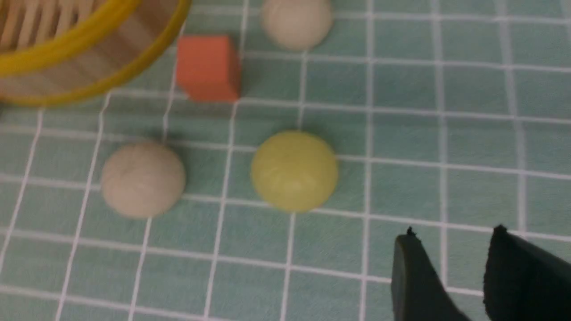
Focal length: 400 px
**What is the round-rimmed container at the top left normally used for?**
Holding items

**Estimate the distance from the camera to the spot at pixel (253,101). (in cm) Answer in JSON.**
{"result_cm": 30.1}

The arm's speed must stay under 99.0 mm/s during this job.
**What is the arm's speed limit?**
99.0 mm/s

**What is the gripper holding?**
Nothing

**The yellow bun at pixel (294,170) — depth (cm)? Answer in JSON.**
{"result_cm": 24.2}

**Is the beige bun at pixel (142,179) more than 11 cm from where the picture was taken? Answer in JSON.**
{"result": true}

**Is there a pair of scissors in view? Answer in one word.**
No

